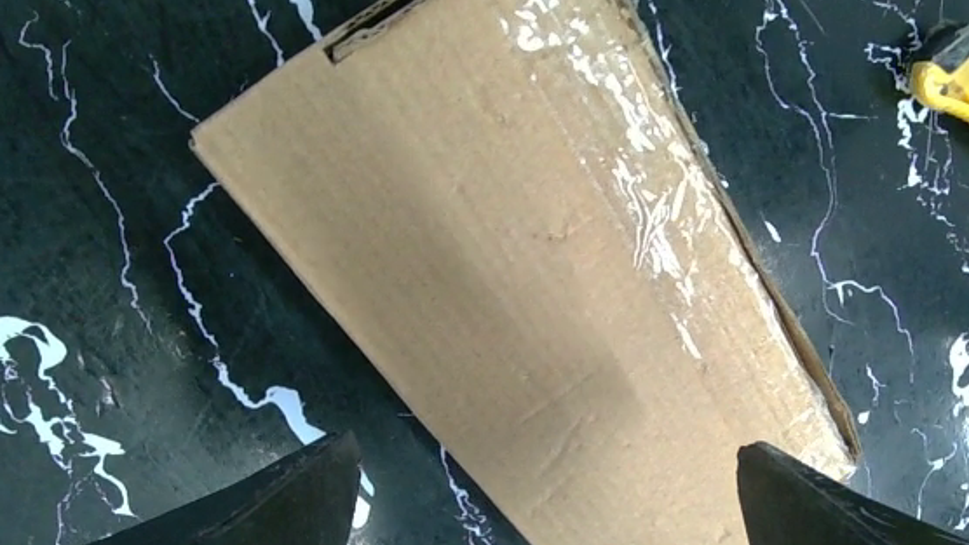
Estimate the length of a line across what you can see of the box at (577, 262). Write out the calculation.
Real size ≈ 9.4 cm
Edge pixels: (407, 404), (705, 157)
Apparent size = sqrt((705 - 407)^2 + (404 - 157)^2) = 387 px
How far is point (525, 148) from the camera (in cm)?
15.0
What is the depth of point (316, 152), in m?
0.136
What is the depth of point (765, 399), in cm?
19.3
